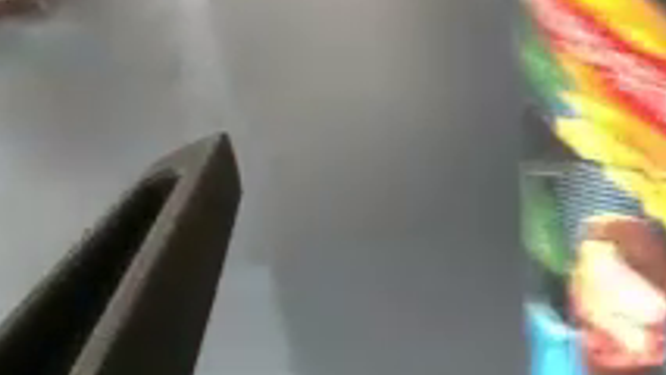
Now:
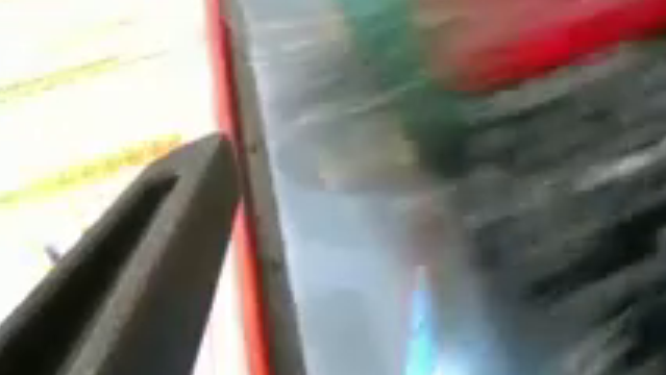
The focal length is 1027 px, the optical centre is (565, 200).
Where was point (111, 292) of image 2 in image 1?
on the gripper
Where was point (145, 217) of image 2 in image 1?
on the gripper
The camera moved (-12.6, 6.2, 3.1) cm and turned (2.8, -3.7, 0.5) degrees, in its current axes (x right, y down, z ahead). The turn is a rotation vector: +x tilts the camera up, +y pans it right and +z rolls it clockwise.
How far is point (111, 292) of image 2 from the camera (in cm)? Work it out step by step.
Same point in image 1: it moves with the camera, so can't triangulate
Depth ~ 9.4 cm
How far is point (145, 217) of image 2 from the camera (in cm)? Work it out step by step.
Same point in image 1: it moves with the camera, so can't triangulate
Depth ~ 10.3 cm
